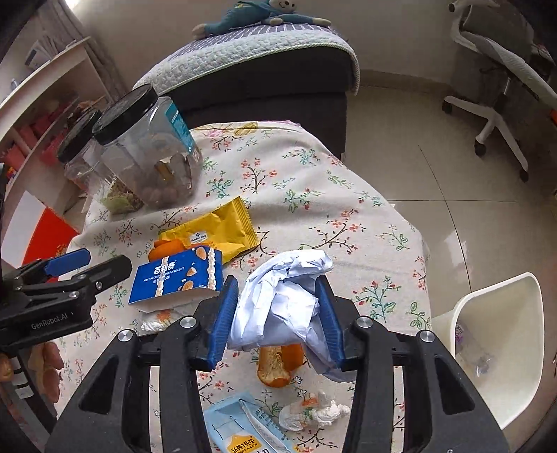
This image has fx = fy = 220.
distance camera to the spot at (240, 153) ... 11.5 inches
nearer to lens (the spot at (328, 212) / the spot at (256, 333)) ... the spot at (256, 333)
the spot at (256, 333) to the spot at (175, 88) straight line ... 20.7 inches
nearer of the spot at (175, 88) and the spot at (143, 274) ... the spot at (143, 274)
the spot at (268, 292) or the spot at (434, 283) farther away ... the spot at (434, 283)
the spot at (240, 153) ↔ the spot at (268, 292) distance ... 9.6 inches
